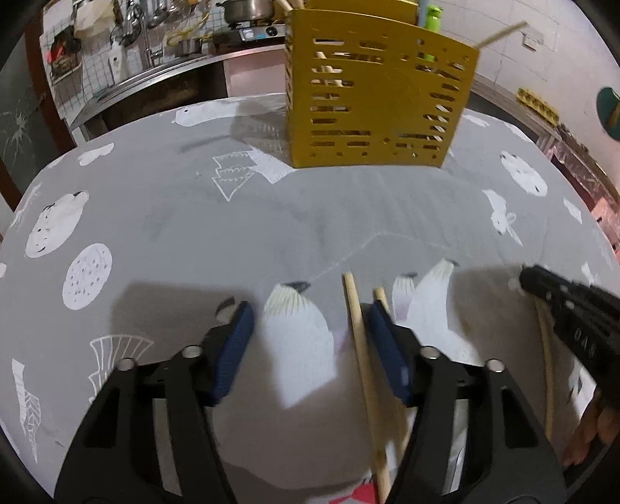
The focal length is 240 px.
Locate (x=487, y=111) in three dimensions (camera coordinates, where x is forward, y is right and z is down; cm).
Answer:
(79.2, 87.5, -67.0)

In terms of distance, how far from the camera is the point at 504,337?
0.11 m

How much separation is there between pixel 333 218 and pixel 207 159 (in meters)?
0.13

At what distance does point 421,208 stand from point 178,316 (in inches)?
7.13

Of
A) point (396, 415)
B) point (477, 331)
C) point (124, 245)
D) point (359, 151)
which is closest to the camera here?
point (396, 415)

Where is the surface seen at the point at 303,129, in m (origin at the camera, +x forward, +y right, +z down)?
(0.165, -0.005, -0.088)

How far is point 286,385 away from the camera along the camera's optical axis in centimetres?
9.9

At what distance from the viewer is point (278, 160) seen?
0.19m

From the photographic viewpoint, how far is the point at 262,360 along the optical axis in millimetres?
106

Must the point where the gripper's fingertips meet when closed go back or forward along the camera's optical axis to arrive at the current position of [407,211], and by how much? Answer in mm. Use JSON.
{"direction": "forward", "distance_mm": 35}

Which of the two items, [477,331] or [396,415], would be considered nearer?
[396,415]

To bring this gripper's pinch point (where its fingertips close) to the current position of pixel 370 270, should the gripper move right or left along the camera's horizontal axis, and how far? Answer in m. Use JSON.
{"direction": "right", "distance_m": 0.035}

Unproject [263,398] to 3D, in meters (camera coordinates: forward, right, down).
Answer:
(0.095, -0.022, 0.071)

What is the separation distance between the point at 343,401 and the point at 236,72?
1.05 meters

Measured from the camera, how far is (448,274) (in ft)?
0.44

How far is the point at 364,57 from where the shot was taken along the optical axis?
0.12m

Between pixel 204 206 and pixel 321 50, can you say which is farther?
pixel 204 206

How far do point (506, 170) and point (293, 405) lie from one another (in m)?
0.34

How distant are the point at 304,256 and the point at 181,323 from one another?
0.267 ft

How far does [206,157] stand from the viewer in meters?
0.20

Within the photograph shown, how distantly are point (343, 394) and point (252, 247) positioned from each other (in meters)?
0.10

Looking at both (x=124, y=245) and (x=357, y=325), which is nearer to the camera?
(x=357, y=325)

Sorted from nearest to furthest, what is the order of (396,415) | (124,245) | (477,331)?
(396,415) < (477,331) < (124,245)

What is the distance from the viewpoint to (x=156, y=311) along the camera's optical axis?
4.56 inches

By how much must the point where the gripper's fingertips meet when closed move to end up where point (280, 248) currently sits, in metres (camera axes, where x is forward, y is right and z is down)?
(0.013, -0.018, -0.034)

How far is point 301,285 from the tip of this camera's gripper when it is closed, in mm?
14

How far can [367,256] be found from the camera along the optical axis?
0.467 feet
